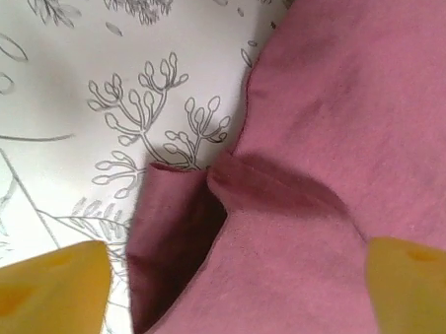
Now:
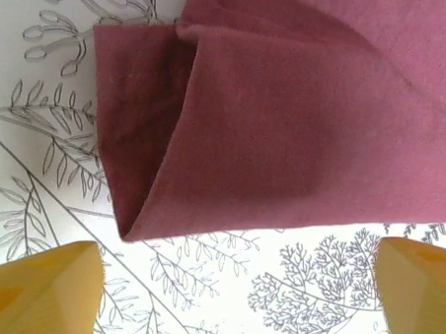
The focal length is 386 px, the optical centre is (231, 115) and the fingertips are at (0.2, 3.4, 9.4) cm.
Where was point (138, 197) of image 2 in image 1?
[151, 301]
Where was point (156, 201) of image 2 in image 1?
[169, 319]
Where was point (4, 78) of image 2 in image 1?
[73, 195]
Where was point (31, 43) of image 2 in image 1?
[99, 173]
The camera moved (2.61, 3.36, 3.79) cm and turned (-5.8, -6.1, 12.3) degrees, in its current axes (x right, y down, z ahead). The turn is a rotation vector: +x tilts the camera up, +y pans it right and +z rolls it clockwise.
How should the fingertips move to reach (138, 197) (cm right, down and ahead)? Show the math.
Match in image 1: (151, 301)
Lens distortion: small
Without the rotation = (151, 301) rotated by (5.8, 6.1, -12.3) degrees = (230, 261)
Shift in x = 230 − 138 = 92 px
Pixels from centre = 230 − 231 = -1 px
Depth = (focal length × move right − pixels from centre × move ahead) / shift = (386 × 2.61 − (-1) × 3.79) / 92 = (1007.46 − (-3.79)) / 92 = 1011.25 / 92 = 11.0 cm
Right of the camera = (x − centre x) × depth / focal length = (138 − 231) × 11.0 / 386 = -2.7 cm
Down from the camera = (y − centre y) × depth / focal length = (197 − 115) × 11.0 / 386 = 2.3 cm
From the fingertips = (right, down, depth) − fingertips = (-2.7, 2.3, 11.0) − (0.2, 3.4, 9.4) = (-2.9, -1.1, 1.6) cm
Is that point where the fingertips would close? no
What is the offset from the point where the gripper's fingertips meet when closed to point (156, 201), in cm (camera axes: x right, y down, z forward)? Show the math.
Match in image 1: (169, 319)
Lens distortion: small
Without the rotation = (169, 319) rotated by (5.8, 6.1, -12.3) degrees = (251, 274)
Shift in x = 251 − 156 = 95 px
Pixels from centre = 251 − 231 = 20 px
Depth = (focal length × move right − pixels from centre × move ahead) / shift = (386 × 2.61 − 20 × 3.79) / 95 = (1007.46 − 75.8) / 95 = 931.66 / 95 = 9.8 cm
Right of the camera = (x − centre x) × depth / focal length = (156 − 231) × 9.8 / 386 = -1.9 cm
Down from the camera = (y − centre y) × depth / focal length = (201 − 115) × 9.8 / 386 = 2.2 cm
From the fingertips = (right, down, depth) − fingertips = (-1.9, 2.2, 9.8) − (0.2, 3.4, 9.4) = (-2.1, -1.2, 0.4) cm
Is that point where the fingertips would close? maybe
